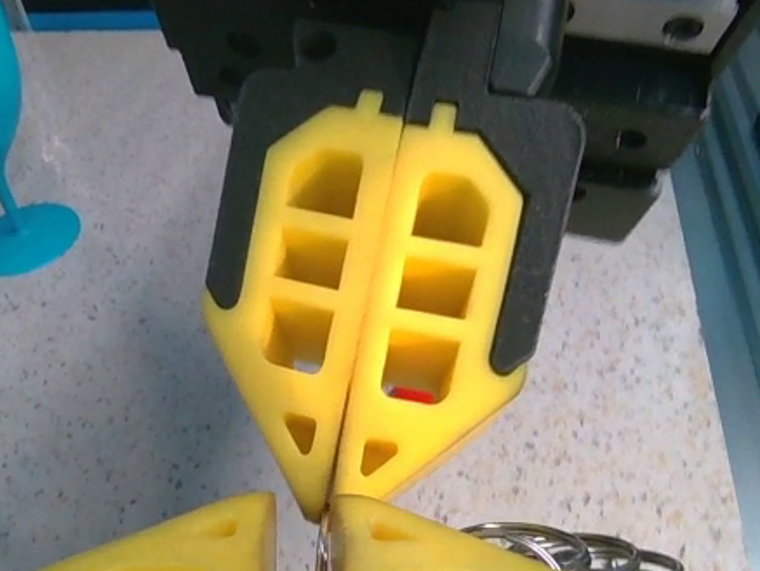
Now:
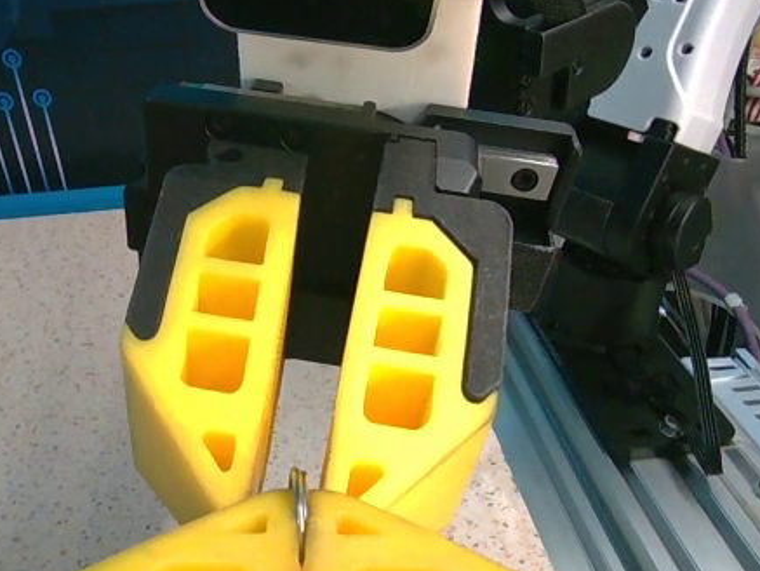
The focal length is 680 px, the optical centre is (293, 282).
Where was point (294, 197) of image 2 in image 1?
moved
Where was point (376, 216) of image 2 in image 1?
moved
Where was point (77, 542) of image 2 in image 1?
hidden
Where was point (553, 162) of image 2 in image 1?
moved
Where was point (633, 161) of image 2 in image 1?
moved
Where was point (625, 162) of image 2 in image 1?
moved
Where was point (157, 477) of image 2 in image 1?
moved
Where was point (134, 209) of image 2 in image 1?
moved
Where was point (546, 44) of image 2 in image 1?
out of view
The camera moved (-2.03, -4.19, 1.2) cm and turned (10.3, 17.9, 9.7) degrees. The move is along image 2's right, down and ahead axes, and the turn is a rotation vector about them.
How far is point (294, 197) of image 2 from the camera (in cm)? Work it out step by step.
Same point in image 1: it moved, so can't triangulate
Depth ≈ 12.7 cm
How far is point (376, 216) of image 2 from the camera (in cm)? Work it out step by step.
Same point in image 1: it moved, so can't triangulate
Depth ≈ 12.4 cm
